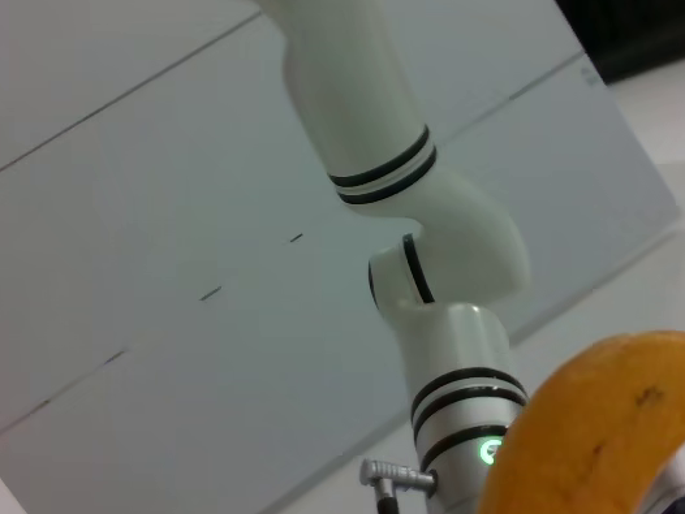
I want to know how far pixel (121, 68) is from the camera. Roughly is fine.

Roughly 119 centimetres.

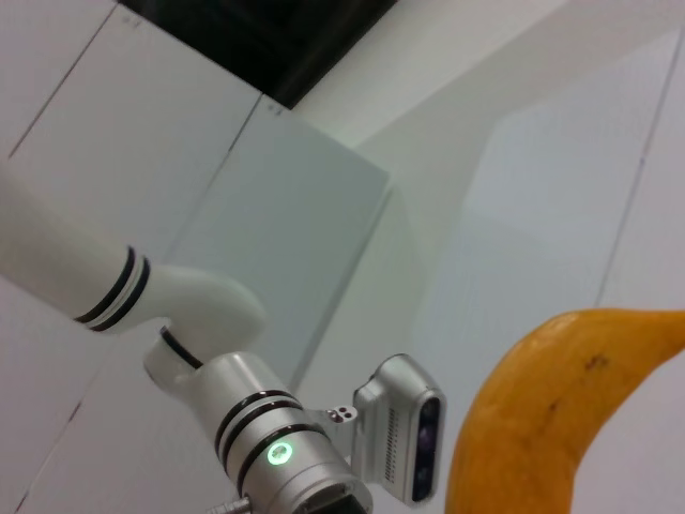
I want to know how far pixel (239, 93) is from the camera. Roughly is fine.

Roughly 139 centimetres.

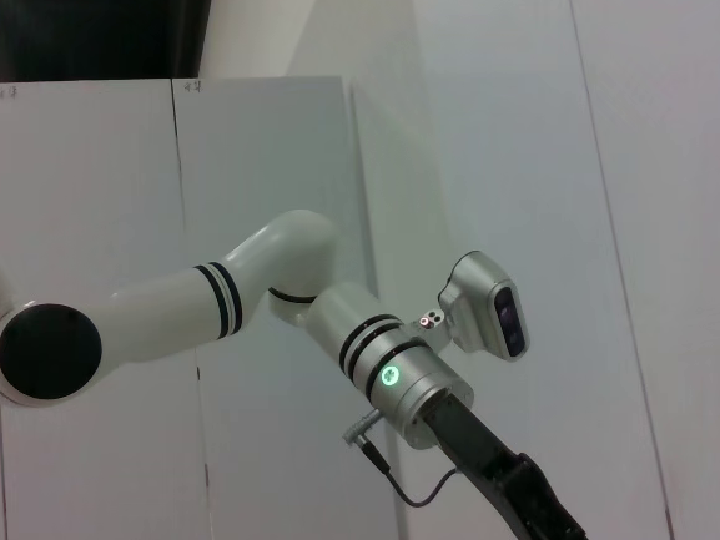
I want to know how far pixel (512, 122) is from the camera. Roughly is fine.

Roughly 93 centimetres.

